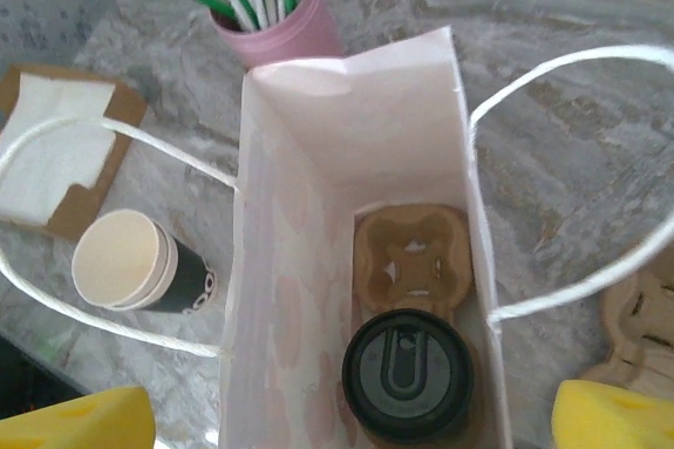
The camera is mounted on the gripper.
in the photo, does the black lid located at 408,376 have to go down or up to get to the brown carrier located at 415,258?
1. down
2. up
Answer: 2
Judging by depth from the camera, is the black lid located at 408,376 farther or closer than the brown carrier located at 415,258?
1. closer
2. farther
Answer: 1
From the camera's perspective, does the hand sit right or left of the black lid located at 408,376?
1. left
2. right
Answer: 1
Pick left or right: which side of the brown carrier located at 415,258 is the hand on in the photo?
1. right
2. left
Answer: 2
